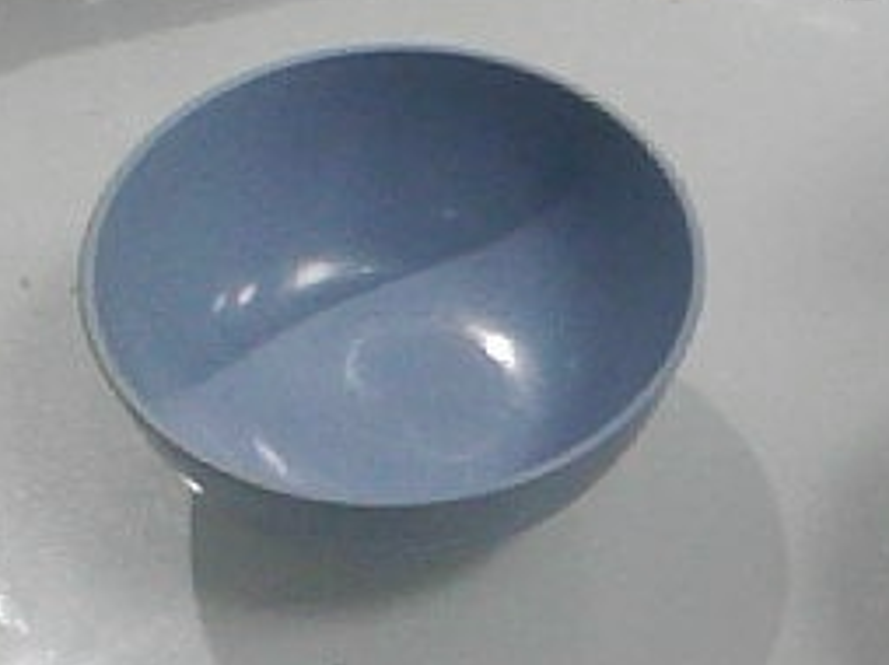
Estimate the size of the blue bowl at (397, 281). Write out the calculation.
Actual span ≈ 13.1 cm
Edges: (82, 297), (698, 297)
Span in pixels = 698 - 82 = 616 px
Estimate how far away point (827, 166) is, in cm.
46.2
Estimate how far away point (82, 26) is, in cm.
50.3
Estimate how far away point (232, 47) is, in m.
0.497
